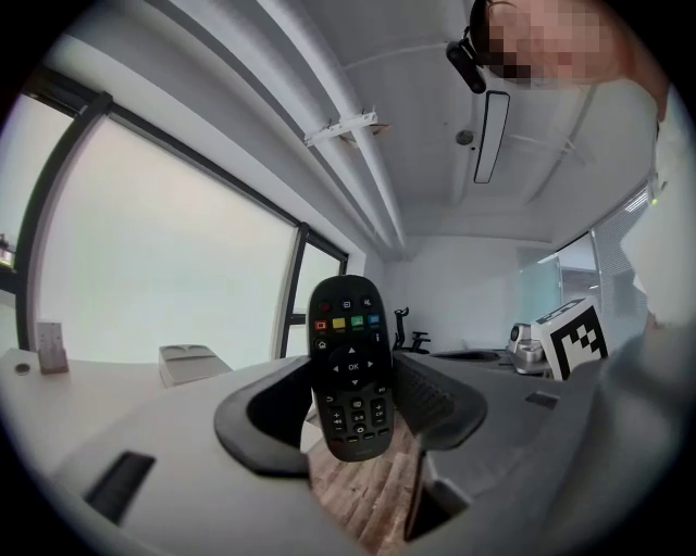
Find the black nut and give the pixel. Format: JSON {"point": null}
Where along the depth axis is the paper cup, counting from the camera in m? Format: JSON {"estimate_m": null}
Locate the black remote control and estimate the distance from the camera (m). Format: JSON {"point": [349, 325], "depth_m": 0.10}
